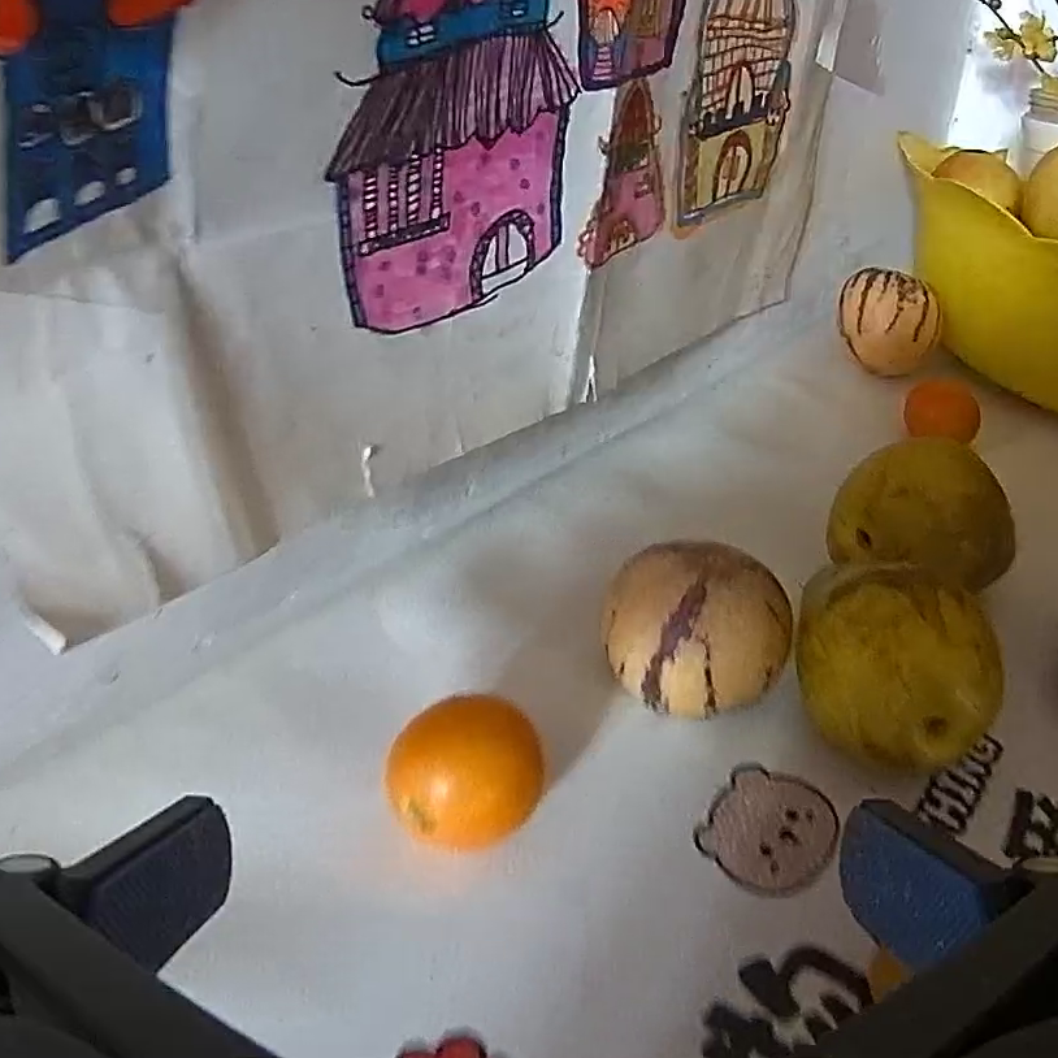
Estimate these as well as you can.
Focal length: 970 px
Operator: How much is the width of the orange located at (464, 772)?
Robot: roughly 1.4 inches
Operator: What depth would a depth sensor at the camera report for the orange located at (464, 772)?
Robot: roughly 7.7 inches
